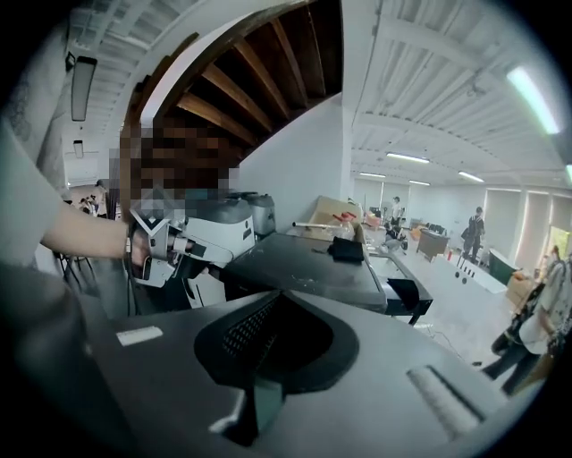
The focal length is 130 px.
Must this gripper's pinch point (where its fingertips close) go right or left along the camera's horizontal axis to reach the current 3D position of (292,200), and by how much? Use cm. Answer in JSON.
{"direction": "right", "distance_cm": 11.7}

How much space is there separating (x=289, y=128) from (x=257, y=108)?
51.7 cm

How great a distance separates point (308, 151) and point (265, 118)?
2.132 ft

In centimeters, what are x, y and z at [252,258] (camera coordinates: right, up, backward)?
(-14.1, -14.3, -57.8)

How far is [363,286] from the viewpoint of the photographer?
0.399 meters

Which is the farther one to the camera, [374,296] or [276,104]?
[276,104]

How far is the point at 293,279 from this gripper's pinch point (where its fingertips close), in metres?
0.367

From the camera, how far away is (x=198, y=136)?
1071 millimetres

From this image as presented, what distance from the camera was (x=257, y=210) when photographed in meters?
1.340

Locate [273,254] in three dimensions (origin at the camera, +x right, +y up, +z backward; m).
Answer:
(-0.050, -0.136, -0.625)

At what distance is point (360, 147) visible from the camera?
3.075 metres

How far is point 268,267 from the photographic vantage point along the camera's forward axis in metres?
0.515

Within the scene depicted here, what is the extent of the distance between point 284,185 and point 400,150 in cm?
325.6

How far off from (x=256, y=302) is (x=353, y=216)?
1163mm

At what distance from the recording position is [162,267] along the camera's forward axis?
172 mm

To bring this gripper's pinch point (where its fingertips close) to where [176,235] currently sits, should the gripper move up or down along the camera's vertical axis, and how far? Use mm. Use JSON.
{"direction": "up", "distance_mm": 37}

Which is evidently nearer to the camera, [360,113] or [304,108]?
[304,108]

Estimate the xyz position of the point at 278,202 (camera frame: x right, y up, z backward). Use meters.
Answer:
(-0.084, 0.316, -1.839)

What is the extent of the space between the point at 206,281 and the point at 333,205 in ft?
4.846

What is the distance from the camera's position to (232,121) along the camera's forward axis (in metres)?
1.137

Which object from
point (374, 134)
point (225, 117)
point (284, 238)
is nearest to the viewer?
point (284, 238)

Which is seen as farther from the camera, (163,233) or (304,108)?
(304,108)

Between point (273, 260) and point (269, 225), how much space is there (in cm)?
97.8

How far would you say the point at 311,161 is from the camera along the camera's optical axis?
1583mm

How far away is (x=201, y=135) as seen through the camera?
1.088 meters

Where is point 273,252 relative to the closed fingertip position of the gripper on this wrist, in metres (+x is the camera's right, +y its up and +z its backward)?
(-0.044, -0.079, -0.542)

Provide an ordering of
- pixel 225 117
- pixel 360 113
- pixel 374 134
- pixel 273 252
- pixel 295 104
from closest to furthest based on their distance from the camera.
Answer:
pixel 273 252
pixel 225 117
pixel 295 104
pixel 360 113
pixel 374 134
